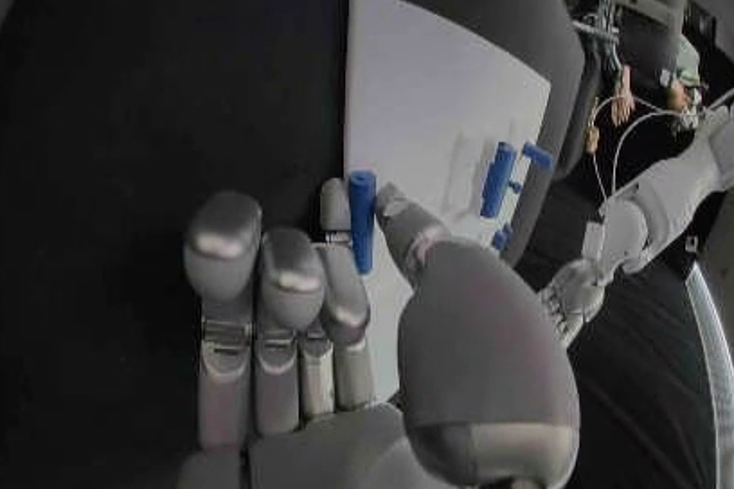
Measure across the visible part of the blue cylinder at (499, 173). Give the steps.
True size ~ 6.3 cm
Opposite edges: (485, 217), (509, 144)
Size in pixels = sqrt((509 - 485)**2 + (217 - 144)**2) = 77 px
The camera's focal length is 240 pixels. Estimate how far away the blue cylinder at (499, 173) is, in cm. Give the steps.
Distance = focal length * true size / size in pixels = 240 * 6.3 / 77 = 19.6 cm
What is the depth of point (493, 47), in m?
0.162
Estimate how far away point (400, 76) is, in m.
0.124
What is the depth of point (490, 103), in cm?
19.0
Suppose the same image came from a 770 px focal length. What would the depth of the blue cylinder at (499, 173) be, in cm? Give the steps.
Distance = focal length * true size / size in pixels = 770 * 6.3 / 77 = 63.0 cm
